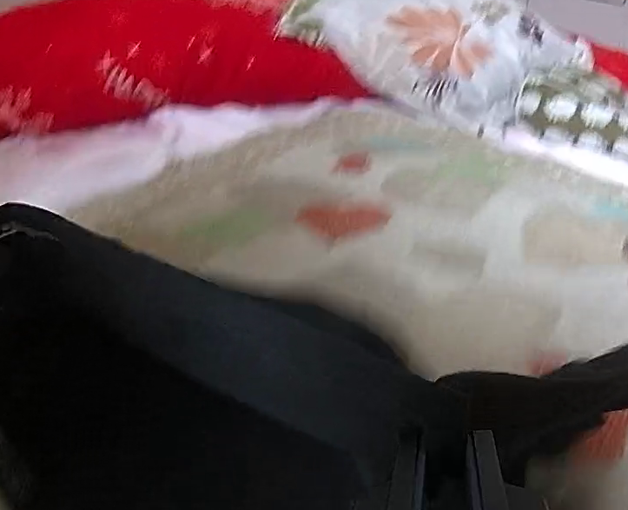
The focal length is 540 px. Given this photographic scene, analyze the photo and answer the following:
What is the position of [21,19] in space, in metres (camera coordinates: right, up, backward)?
(-0.572, 0.439, -0.828)

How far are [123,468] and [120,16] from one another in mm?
849

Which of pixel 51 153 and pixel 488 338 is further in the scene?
pixel 51 153

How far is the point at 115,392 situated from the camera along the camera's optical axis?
27.0 centimetres

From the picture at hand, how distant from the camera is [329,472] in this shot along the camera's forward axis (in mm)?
214

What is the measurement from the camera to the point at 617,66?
3.046ft

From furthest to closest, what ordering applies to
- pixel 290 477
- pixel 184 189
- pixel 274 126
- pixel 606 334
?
pixel 274 126 > pixel 184 189 > pixel 606 334 > pixel 290 477

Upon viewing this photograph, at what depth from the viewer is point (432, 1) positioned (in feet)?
2.768

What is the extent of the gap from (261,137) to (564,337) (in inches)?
19.88

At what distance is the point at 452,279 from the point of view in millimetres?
402

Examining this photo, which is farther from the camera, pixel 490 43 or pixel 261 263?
pixel 490 43

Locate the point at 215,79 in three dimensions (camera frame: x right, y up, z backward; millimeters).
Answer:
(-176, 295, -870)

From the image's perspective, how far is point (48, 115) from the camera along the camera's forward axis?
0.881 meters

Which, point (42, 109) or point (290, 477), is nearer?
point (290, 477)

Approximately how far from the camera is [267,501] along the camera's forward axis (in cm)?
20.7

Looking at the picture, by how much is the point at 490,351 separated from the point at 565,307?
78mm

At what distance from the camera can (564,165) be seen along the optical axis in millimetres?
620

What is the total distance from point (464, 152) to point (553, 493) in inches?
18.98

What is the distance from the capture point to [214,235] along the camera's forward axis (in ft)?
1.616

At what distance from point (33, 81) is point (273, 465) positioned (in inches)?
35.04

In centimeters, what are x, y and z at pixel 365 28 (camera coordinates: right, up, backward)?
(6.6, 35.9, -79.5)

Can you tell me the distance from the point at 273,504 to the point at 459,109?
67.9 centimetres

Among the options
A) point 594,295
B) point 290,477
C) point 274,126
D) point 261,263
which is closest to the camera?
point 290,477
